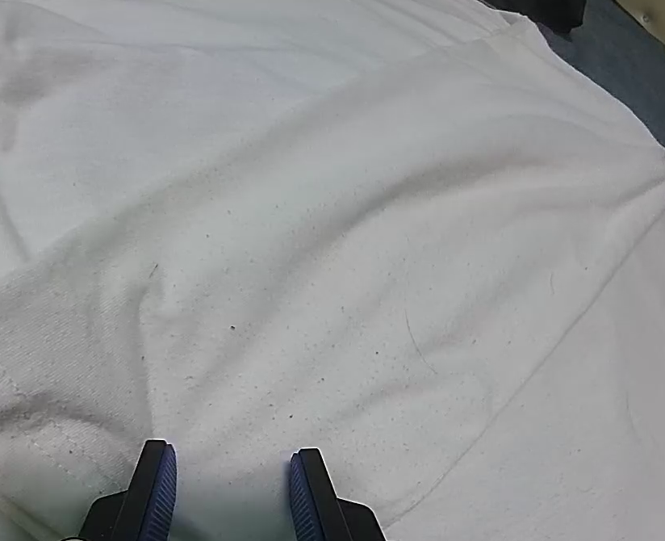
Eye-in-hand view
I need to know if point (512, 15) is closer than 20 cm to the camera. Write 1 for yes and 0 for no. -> 0
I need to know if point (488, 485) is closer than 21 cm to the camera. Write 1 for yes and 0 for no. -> 1
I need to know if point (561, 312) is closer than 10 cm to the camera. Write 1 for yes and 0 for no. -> 0
